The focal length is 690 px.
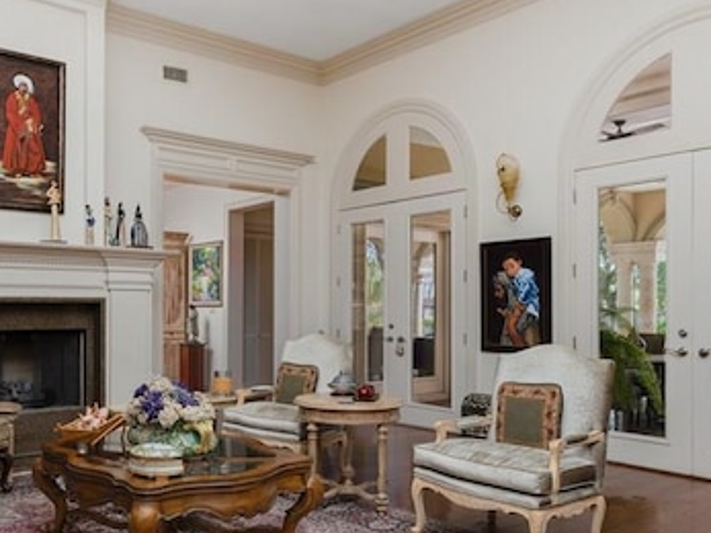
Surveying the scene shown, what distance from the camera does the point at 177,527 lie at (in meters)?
3.38

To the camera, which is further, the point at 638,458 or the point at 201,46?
the point at 201,46

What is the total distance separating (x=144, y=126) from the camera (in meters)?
6.64

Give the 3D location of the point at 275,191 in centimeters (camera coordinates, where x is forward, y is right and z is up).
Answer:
(789, -93, 85)

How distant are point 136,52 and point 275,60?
5.45ft

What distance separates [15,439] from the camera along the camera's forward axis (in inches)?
196

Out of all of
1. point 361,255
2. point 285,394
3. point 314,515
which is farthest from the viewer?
point 361,255

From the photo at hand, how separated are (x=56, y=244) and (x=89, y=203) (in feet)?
2.17

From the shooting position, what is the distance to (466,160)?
6803mm

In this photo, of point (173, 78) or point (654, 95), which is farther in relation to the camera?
point (173, 78)

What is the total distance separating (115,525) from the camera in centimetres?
302

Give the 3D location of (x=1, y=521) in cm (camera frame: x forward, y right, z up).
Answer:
(360, -200, -144)

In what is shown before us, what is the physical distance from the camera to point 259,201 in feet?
30.6

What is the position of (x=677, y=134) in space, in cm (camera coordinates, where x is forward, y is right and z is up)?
(552, 232, 95)

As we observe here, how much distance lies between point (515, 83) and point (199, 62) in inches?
122

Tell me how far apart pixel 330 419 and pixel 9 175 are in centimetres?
336

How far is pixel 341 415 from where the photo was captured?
422cm

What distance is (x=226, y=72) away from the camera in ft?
24.2

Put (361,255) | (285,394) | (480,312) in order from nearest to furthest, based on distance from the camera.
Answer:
1. (285,394)
2. (480,312)
3. (361,255)

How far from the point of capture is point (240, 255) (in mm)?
10002

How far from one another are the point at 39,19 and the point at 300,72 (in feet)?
10.2

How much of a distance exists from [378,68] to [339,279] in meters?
2.32

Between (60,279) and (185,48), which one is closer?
(60,279)
